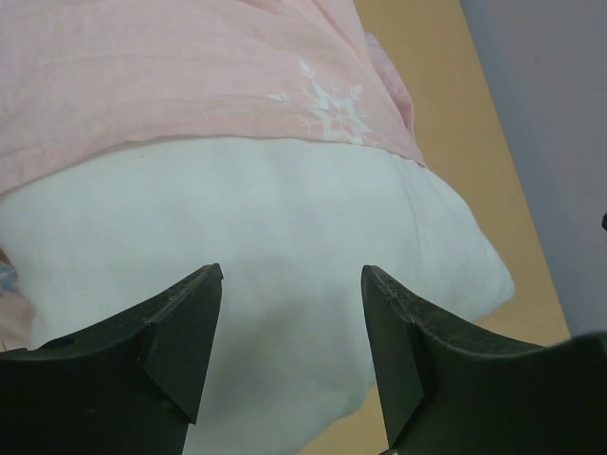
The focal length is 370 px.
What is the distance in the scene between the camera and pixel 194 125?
17.0 cm

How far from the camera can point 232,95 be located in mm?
182

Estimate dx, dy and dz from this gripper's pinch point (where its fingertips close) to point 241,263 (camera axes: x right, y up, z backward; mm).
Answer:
(-23, 3, -18)

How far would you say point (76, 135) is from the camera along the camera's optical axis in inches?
6.40

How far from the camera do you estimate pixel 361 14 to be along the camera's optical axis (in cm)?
56.0

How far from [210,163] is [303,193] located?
1.85 inches

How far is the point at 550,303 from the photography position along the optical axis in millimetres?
604

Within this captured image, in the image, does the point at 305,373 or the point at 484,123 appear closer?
the point at 305,373

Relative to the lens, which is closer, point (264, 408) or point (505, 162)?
point (264, 408)

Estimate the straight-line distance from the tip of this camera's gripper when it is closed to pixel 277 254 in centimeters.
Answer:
2.6

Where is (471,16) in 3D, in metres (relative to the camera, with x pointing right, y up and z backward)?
(0.313, 0.409, -0.693)

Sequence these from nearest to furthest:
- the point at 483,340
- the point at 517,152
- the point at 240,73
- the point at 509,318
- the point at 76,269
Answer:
1. the point at 483,340
2. the point at 76,269
3. the point at 240,73
4. the point at 509,318
5. the point at 517,152

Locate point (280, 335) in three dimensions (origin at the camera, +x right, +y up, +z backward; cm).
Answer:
(-1.2, -4.7, -17.2)

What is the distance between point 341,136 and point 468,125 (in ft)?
1.64

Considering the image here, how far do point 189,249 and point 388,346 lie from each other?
0.10 metres

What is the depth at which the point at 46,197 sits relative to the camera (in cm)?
16.1

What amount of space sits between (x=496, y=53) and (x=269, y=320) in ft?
2.35

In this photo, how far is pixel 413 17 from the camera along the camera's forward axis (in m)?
0.62

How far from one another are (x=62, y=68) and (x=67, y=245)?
8.3 cm

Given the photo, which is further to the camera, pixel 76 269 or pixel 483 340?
pixel 76 269

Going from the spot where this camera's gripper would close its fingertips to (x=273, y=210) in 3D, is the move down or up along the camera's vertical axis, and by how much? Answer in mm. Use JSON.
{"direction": "up", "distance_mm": 27}

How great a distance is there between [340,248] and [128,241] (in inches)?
3.86

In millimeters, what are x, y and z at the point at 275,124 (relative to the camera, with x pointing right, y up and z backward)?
(-15, 54, -186)

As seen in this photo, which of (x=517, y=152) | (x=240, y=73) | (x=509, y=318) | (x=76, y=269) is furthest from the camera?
(x=517, y=152)

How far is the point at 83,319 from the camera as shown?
6.03 inches

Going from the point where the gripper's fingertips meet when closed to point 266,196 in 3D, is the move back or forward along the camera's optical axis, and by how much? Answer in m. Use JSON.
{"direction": "forward", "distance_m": 0.028}

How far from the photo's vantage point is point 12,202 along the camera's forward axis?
0.16m
